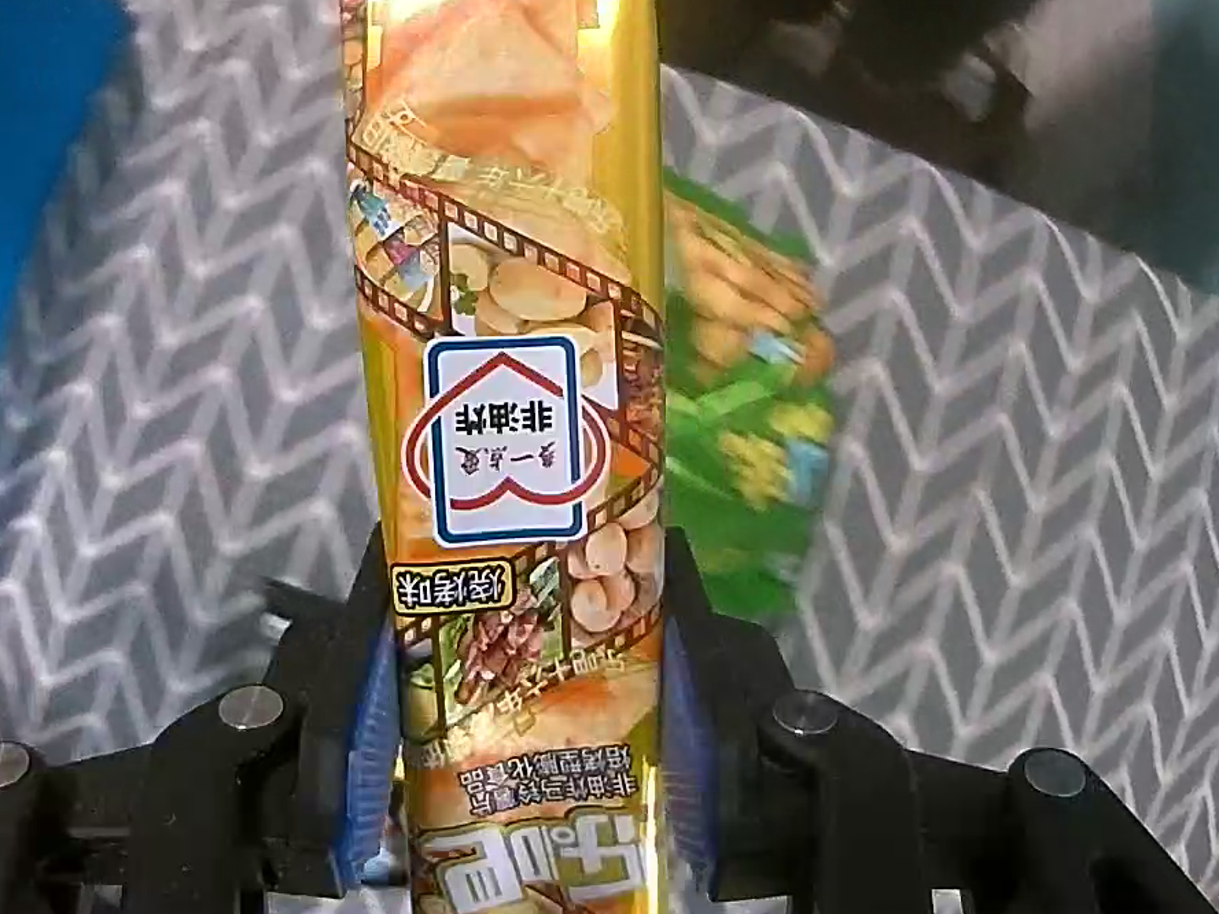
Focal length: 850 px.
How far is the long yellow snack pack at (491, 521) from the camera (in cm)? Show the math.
Real size ~ 3.2 cm
Opposite edges: (383, 525), (656, 516)
Size in pixels = sqrt((656 - 383)**2 + (525 - 516)**2) = 273 px
Depth = focal length * real size / size in pixels = 850 * 3.2 / 273 = 10.0 cm
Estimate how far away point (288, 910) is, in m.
0.25
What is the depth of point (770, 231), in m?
0.30
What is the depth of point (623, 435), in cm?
9.7
